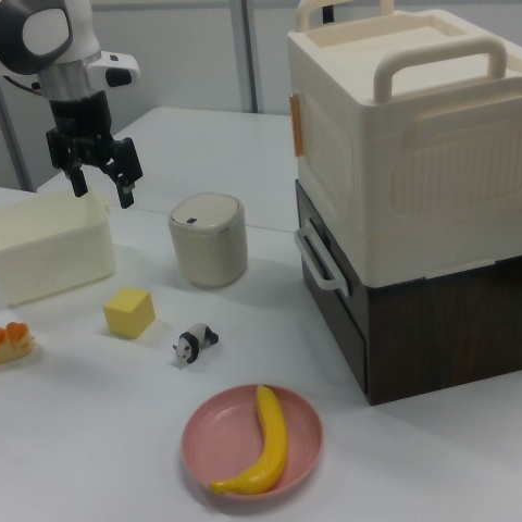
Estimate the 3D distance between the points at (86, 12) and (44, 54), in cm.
10.2
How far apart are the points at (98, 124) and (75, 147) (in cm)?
5.8
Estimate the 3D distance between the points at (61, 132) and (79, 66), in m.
0.10
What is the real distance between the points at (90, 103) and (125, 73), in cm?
6.1
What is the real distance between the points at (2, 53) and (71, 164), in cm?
23.9
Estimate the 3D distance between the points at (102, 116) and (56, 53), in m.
0.12
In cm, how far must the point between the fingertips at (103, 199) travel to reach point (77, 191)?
4.5
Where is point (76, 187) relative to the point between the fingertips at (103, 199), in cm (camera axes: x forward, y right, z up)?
0.8, -4.2, 1.9
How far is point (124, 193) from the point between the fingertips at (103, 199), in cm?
5.9
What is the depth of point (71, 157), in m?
0.94
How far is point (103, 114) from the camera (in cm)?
88.5
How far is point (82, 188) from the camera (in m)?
0.99
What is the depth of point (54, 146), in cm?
95.0
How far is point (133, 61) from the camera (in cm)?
86.9
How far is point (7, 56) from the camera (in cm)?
72.7
